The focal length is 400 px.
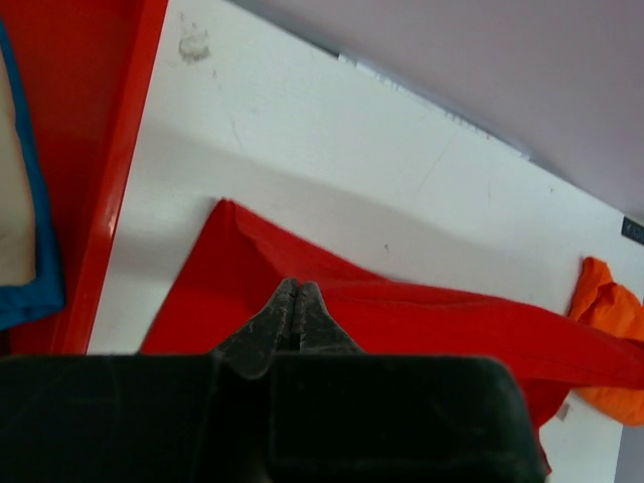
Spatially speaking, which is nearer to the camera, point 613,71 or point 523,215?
point 613,71

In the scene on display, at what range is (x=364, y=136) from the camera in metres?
0.410

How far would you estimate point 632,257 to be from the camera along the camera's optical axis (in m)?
0.677

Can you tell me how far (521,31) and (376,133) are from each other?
154mm

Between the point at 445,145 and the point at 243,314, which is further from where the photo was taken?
the point at 445,145

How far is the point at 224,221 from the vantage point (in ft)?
1.127

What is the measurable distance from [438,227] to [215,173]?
0.264 m

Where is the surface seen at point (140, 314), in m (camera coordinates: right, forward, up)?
(-0.141, 0.318, -0.056)

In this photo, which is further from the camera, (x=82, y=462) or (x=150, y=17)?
(x=150, y=17)

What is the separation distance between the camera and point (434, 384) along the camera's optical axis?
33 millimetres

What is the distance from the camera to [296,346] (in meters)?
0.086

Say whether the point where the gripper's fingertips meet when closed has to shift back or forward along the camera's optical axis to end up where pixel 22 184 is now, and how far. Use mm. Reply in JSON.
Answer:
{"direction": "forward", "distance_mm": 86}

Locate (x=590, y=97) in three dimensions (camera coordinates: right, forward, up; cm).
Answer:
(26.6, 37.7, 14.3)

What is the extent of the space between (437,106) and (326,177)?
0.567 ft

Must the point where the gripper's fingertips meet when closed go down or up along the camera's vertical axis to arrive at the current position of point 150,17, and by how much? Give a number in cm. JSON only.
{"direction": "up", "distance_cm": 15.7}

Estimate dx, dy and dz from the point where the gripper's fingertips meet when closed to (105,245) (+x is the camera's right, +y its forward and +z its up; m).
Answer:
(-0.122, 0.089, 0.017)

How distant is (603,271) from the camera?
58.7 cm

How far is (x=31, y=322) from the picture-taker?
10.70 inches

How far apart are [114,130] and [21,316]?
0.140 meters

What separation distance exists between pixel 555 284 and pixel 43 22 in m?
0.658

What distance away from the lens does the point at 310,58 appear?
1.233 ft

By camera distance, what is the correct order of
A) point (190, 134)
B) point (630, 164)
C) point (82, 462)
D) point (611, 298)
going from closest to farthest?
point (82, 462), point (190, 134), point (630, 164), point (611, 298)

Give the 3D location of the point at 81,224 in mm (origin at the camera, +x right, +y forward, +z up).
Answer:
(-159, 267, 14)

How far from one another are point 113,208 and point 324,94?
0.234m

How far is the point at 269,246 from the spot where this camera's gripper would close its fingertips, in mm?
212

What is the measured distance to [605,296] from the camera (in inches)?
23.33

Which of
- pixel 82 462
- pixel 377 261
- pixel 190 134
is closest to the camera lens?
pixel 82 462
